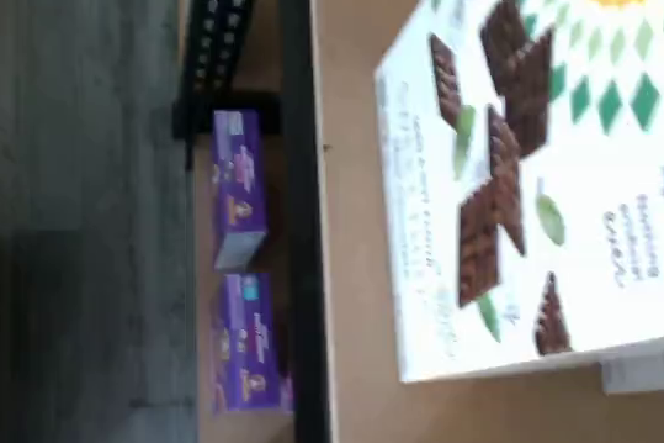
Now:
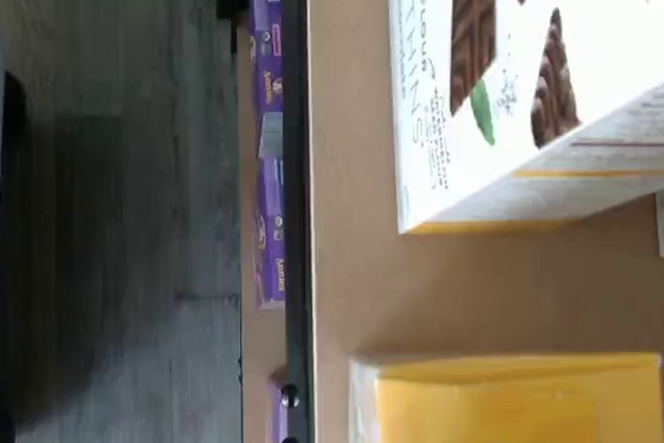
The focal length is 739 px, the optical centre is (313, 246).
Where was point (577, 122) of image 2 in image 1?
[571, 349]
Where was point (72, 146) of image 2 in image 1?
[29, 259]
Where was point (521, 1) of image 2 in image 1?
[522, 255]
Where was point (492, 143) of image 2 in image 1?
[498, 341]
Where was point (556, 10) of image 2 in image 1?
[551, 272]
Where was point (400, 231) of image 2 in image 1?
[403, 379]
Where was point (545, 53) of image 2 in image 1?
[543, 297]
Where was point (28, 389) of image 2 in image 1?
out of view
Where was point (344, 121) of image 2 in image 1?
[355, 291]
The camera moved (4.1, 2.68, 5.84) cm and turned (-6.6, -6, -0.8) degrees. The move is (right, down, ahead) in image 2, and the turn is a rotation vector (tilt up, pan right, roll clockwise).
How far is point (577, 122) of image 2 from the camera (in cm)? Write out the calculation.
In image 1: (571, 349)
Lens distortion: small
Without the rotation = (571, 349) rotated by (6.6, 6, 0.8) degrees = (657, 270)
Shift in y = 270 - 122 = 148 px
Pixels from centre = 270 - 246 = 24 px
Depth = (focal length * move down - pixels from centre * move ahead) / shift = (739 * 2.68 - 24 * 5.84) / 148 = (1980.52 - 140.16) / 148 = 1840.36 / 148 = 12.4 cm
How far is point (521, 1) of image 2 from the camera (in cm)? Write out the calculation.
In image 1: (522, 255)
Lens distortion: small
Without the rotation = (522, 255) rotated by (6.6, 6, 0.8) degrees = (610, 172)
Shift in y = 172 - 1 = 171 px
Pixels from centre = 172 - 246 = -74 px
Depth = (focal length * move down - pixels from centre * move ahead) / shift = (739 * 2.68 - (-74) * 5.84) / 171 = (1980.52 - (-432.16)) / 171 = 2412.68 / 171 = 14.1 cm
